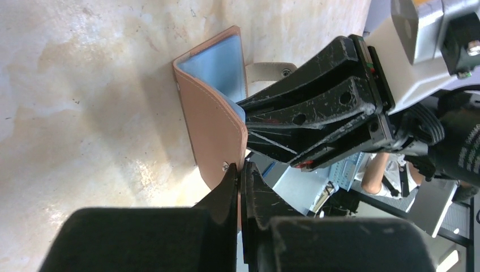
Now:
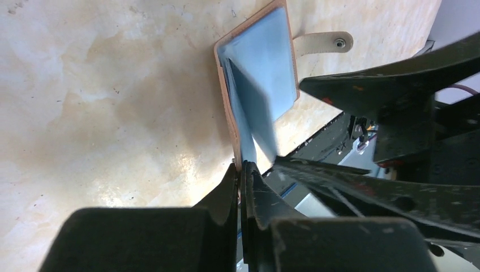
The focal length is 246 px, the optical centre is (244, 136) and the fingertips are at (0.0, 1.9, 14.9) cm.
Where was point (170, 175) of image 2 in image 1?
[141, 184]
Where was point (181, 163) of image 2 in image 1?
[152, 170]
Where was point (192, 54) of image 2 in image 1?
[154, 57]
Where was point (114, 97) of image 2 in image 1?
[74, 108]
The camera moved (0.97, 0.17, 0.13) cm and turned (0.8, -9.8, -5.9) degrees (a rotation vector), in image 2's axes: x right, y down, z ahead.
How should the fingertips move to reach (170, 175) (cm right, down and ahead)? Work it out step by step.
In image 1: (141, 184)
Lens distortion: small
Without the rotation = (141, 184) rotated by (-0.8, 9.8, 5.9) degrees = (183, 177)
Parallax in x = 183 - 170 = 13 px
Pixels from centre = 183 - 244 = -61 px
Depth = (focal length · move right - pixels from centre · move ahead) / parallax = (246 · 0.97 - (-61) · 0.13) / 13 = (238.62 - (-7.93)) / 13 = 246.55 / 13 = 19.0 cm
Right of the camera = (x - centre x) · depth / focal length = (170 - 244) · 19.0 / 246 = -5.7 cm
Down from the camera = (y - centre y) · depth / focal length = (175 - 136) · 19.0 / 246 = 3.0 cm
Offset = (right, down, depth) - fingertips = (-5.7, 3.0, 19.0) - (0.0, 1.9, 14.9) = (-5.7, 1.1, 4.1) cm
Between the fingers? no
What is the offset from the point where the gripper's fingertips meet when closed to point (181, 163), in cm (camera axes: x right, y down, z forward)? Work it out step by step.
In image 1: (152, 170)
Lens distortion: small
Without the rotation = (152, 170) rotated by (-0.8, 9.8, 5.9) degrees = (194, 165)
Parallax in x = 194 - 181 = 13 px
Pixels from centre = 194 - 244 = -50 px
Depth = (focal length · move right - pixels from centre · move ahead) / parallax = (246 · 0.97 - (-50) · 0.13) / 13 = (238.62 - (-6.5)) / 13 = 245.12 / 13 = 18.9 cm
Right of the camera = (x - centre x) · depth / focal length = (181 - 244) · 18.9 / 246 = -4.8 cm
Down from the camera = (y - centre y) · depth / focal length = (163 - 136) · 18.9 / 246 = 2.1 cm
Offset = (right, down, depth) - fingertips = (-4.8, 2.1, 18.9) - (0.0, 1.9, 14.9) = (-4.8, 0.2, 4.0) cm
Between the fingers? no
